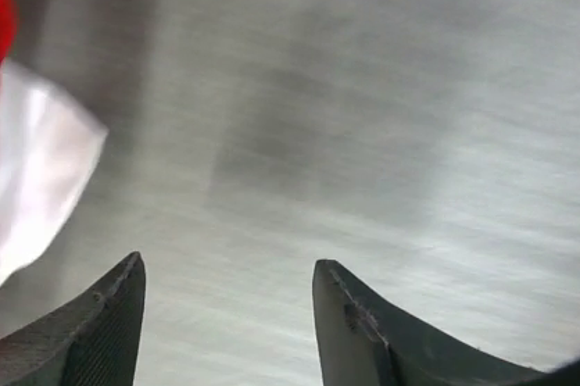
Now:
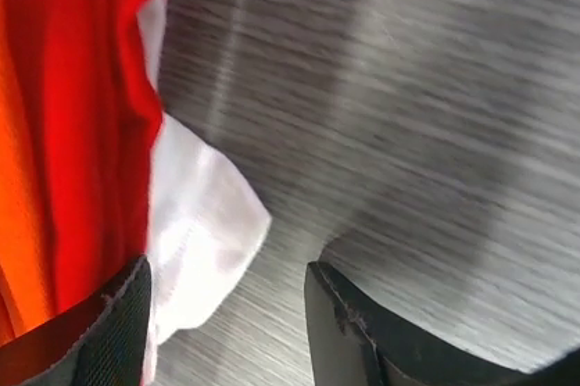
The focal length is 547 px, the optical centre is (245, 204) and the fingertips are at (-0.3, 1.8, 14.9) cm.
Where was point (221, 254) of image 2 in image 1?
[53, 181]
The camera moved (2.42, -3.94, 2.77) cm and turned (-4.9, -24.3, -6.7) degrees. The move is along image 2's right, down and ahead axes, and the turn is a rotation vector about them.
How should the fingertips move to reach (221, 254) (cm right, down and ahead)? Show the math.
In image 1: (53, 181)
Lens distortion: small
Without the rotation = (53, 181) rotated by (4.9, 24.3, 6.7) degrees = (298, 128)
Disparity in y = 128 - 254 = -126 px
Pixels from centre = 128 - 204 = -76 px
Depth = (focal length · move down - pixels from centre · move ahead) / disparity = (547 · (-3.94) - (-76) · 2.77) / (-126) = (-2155.18 - (-210.52)) / (-126) = -1944.66 / (-126) = 15.4 cm
Right of the camera = (x - centre x) · depth / focal length = (221 - 245) · 15.4 / 547 = -0.7 cm
Down from the camera = (y - centre y) · depth / focal length = (254 - 204) · 15.4 / 547 = 1.4 cm
Offset = (right, down, depth) - fingertips = (-0.7, 1.4, 15.4) - (-0.3, 1.8, 14.9) = (-0.4, -0.4, 0.5) cm
Would the fingertips close on that exact spot? maybe
